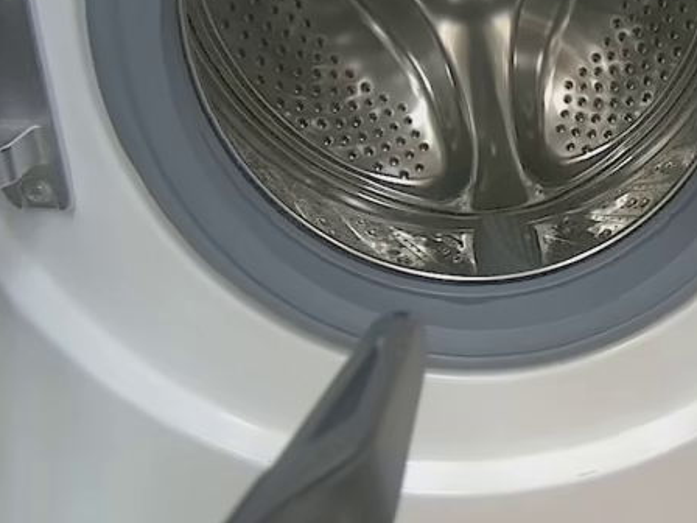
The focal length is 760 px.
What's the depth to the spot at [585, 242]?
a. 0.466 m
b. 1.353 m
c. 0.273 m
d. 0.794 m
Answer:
a. 0.466 m
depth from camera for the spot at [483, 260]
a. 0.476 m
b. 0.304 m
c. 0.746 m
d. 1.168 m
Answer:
a. 0.476 m
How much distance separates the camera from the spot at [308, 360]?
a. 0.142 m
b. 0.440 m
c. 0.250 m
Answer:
b. 0.440 m
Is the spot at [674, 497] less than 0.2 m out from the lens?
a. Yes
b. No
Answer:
b. No
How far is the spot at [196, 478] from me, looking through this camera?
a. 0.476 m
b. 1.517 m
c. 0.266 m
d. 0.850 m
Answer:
a. 0.476 m
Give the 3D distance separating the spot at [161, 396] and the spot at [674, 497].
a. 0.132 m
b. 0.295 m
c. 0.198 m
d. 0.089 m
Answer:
b. 0.295 m
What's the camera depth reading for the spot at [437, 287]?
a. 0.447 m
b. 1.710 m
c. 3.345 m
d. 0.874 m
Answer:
a. 0.447 m
